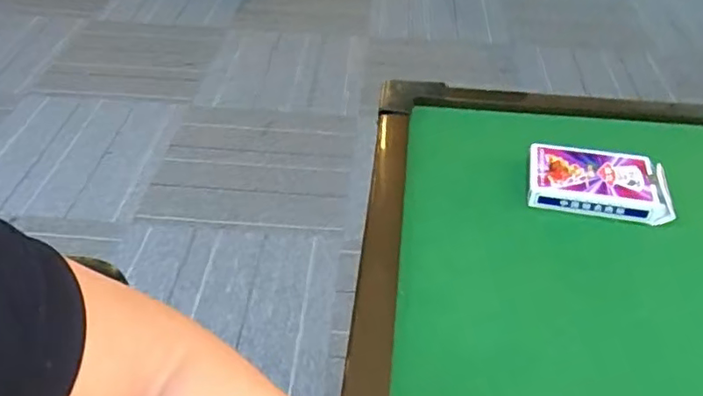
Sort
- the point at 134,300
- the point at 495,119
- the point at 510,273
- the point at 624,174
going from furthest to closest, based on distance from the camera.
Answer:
the point at 495,119
the point at 624,174
the point at 510,273
the point at 134,300

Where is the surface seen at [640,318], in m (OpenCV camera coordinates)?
(0.182, 0.076, 0.376)

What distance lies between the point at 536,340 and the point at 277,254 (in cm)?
98.0

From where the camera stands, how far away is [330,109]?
1683mm

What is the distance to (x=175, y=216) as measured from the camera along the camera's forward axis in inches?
54.16

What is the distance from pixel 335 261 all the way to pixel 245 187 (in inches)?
12.75

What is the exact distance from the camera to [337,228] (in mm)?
1364

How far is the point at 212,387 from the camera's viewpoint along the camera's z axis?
9.74 inches

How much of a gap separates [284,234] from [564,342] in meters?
1.02

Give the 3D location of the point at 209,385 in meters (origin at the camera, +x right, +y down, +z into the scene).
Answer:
(-0.059, 0.078, 0.248)

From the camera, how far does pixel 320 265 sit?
4.228 feet

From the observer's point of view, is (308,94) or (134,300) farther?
(308,94)

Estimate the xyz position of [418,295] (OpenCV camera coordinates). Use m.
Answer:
(0.044, 0.064, 0.393)

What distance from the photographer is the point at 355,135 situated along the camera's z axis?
5.264ft

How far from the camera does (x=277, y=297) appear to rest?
47.93 inches

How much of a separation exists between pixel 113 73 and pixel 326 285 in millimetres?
902

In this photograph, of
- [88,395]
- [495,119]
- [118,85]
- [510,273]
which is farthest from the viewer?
[118,85]

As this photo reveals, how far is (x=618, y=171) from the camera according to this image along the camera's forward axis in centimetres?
45.5

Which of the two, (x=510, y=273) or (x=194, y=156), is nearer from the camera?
(x=510, y=273)

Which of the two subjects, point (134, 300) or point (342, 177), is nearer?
point (134, 300)

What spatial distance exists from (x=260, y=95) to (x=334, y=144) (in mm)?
304

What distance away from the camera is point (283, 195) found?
144.4cm

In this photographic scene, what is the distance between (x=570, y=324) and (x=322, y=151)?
125.0 centimetres
